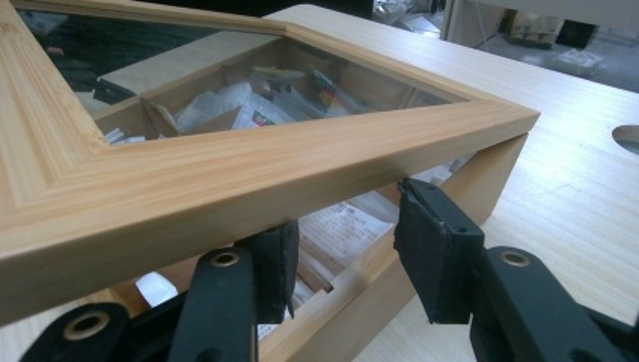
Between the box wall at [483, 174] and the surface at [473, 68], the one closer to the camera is the box wall at [483, 174].
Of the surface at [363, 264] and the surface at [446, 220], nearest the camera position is the surface at [446, 220].
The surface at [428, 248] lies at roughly 7.8 cm from the camera.
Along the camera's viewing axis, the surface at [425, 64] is 40.9 cm out.
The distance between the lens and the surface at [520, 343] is 5.2 cm.
